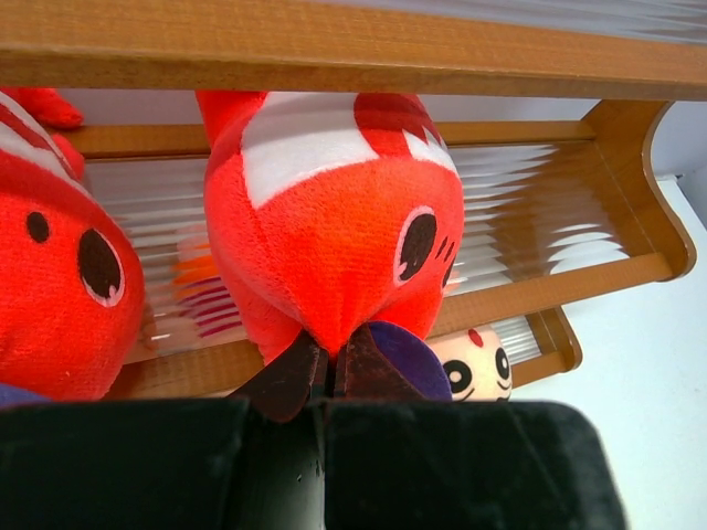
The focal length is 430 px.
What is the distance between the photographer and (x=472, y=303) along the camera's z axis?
0.803ft

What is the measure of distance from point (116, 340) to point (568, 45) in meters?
0.164

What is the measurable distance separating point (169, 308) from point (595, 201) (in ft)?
1.109

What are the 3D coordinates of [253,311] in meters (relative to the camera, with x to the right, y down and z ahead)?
(-0.030, 0.012, 0.127)

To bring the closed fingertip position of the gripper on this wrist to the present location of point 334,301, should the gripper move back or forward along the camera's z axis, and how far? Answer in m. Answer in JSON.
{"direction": "back", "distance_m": 0.041}

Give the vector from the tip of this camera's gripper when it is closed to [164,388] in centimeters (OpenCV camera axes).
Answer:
(-7.3, 3.2, 2.7)

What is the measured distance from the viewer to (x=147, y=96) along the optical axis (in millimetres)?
206

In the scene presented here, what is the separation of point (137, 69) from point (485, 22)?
3.60 inches

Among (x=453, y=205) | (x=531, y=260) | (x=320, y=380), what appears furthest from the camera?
(x=531, y=260)

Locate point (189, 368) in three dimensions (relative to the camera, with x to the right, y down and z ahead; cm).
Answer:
(-7.1, 4.1, 18.2)

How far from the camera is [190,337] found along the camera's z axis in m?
0.250

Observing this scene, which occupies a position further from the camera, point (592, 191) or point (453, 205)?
point (592, 191)

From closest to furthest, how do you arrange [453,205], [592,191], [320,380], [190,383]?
[320,380] < [453,205] < [190,383] < [592,191]

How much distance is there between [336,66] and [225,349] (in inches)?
5.32

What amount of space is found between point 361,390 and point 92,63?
0.076 m

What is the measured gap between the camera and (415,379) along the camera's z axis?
0.395 feet

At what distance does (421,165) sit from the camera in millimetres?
120

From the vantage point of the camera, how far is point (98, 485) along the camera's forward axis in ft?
0.099

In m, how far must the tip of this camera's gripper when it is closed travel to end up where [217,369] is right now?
0.070

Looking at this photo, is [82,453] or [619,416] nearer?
[82,453]

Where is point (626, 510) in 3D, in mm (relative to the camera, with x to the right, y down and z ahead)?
(251, 222, 397)

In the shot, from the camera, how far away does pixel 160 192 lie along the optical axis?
24.0 cm

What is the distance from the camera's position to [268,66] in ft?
0.288

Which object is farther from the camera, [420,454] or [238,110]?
[238,110]

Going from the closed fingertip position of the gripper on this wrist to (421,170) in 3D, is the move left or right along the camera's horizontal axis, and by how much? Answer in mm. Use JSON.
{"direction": "right", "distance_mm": 24}

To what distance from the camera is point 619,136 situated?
0.335 m
